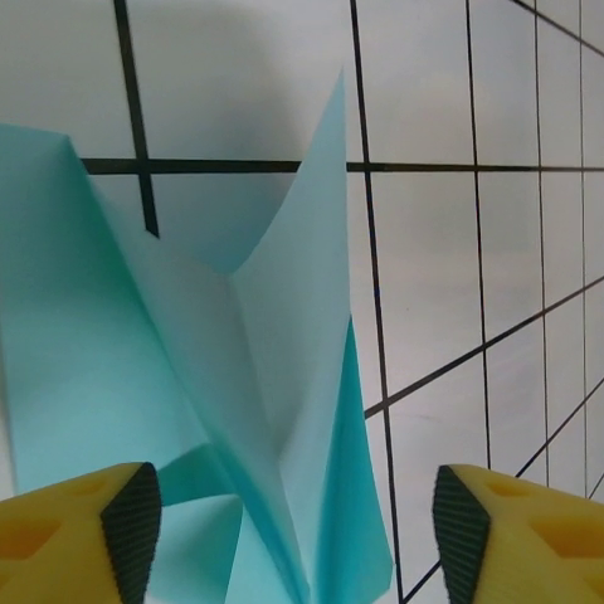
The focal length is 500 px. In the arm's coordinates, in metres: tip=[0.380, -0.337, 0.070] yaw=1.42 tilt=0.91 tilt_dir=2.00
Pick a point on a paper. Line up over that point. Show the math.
Paper: pixel (145, 355)
Going straight down, the gripper lands at: (138, 430)
Error right in the image ≈ 0.002 m
Error up in the image ≈ 0.021 m
Image right, in the arm's axes = (cos(yaw), sin(yaw)) = (cos(1.42), sin(1.42)) = (0.150, 0.989)
Image up, in the arm's axes = (-sin(yaw), cos(yaw)) = (-0.989, 0.150)
Move = error right × image right + error up × image up = 0.002 × (0.150, 0.989) + 0.021 × (-0.989, 0.150) = (-0.020, 0.005) m
New position = tip + move = (0.380, -0.337) + (-0.020, 0.005) = (0.360, -0.332) m
Distance to move = √((-0.020)² + 0.005²) = 0.021 m
Lined up before moving (within 0.02 m)? 0.021 ≥ 0.02, so no
